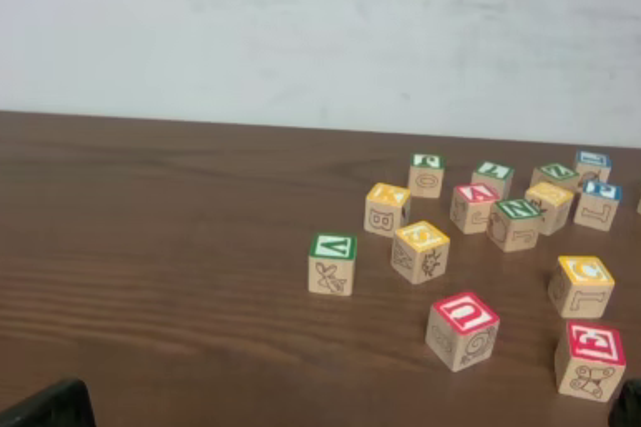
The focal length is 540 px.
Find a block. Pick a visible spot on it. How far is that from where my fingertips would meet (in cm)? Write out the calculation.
Where the fingertips would meet: at (342, 411), depth ≈ 9.5 cm
Block: at (464, 319), depth ≈ 31.4 cm
Ahead = object depth − fingertip depth = 31.4 − 9.5 = 21.9 cm
Right of the fingertips ≈ 6.9 cm
Down from the fingertips ≈ 2.4 cm
Distance = √(ahead² + right² + down²) = √(21.9² + 6.9² + 2.4²) = 23.1 cm
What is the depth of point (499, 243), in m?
0.43
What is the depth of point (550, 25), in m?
0.55
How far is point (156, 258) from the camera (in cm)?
40.4
